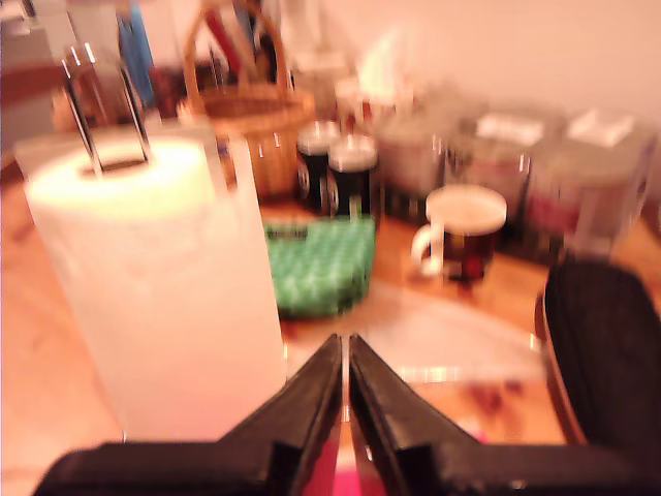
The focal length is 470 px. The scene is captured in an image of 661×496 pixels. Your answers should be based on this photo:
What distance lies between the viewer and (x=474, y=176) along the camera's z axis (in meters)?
0.517

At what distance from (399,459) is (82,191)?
22.1cm

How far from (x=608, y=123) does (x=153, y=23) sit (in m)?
0.898

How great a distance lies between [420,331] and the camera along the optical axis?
1.470 ft

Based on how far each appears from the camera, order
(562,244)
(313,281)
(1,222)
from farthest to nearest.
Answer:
(1,222)
(562,244)
(313,281)

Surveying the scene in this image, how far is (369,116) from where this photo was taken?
0.710 meters

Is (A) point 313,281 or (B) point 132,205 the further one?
(A) point 313,281

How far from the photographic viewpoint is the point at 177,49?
3.311 ft

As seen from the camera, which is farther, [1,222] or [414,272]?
[1,222]

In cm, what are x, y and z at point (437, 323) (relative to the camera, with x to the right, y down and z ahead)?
(9.7, 7.1, 45.4)

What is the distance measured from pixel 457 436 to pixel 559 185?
0.446 m

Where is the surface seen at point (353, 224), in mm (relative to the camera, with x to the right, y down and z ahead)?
(19, -30, 547)

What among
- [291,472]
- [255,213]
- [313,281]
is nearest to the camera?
[291,472]

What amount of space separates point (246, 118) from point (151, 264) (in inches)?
23.70

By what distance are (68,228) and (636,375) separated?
38.1 centimetres

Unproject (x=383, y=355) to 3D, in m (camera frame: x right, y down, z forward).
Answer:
(0.042, 0.096, 0.426)

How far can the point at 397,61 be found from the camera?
715 mm

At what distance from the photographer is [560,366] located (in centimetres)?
37.3

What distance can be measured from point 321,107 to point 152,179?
572 millimetres

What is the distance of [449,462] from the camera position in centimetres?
5.4

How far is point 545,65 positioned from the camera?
0.626m

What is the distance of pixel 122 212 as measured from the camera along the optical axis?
23.2cm

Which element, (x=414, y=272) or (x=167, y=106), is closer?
(x=414, y=272)
